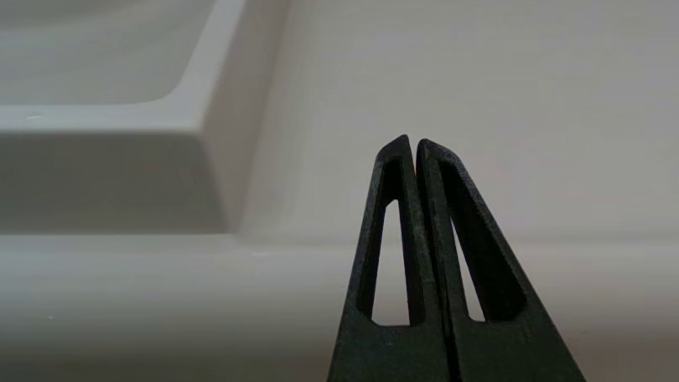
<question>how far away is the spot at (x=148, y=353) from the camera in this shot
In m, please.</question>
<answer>0.201</answer>
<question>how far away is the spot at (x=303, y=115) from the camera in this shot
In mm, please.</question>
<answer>279</answer>
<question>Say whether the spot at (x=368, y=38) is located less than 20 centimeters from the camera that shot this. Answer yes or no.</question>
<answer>no</answer>
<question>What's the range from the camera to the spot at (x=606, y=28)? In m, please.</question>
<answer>0.334</answer>
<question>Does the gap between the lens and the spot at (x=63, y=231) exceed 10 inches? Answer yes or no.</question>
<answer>no</answer>
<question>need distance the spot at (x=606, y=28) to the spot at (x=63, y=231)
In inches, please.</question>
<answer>12.9</answer>
